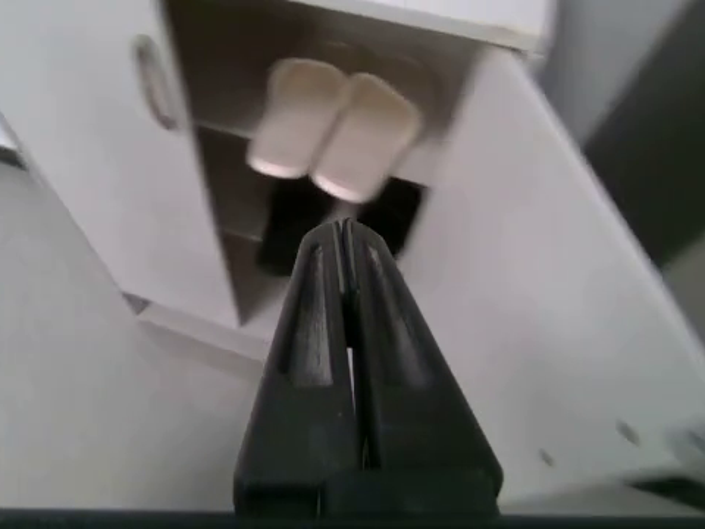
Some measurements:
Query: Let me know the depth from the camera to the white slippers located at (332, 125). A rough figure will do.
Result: Looks like 55 centimetres.
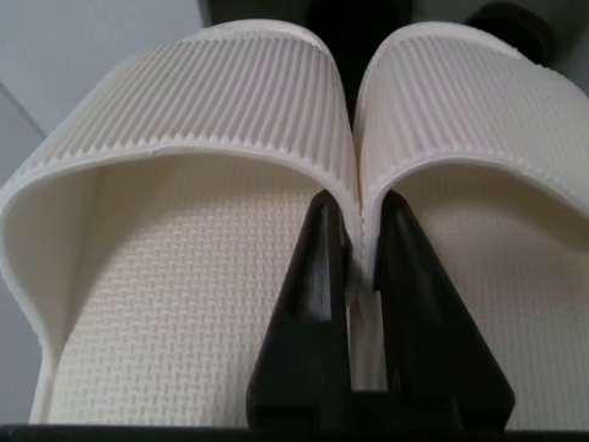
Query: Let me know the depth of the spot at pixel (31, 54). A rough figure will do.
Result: Looks like 39 centimetres.
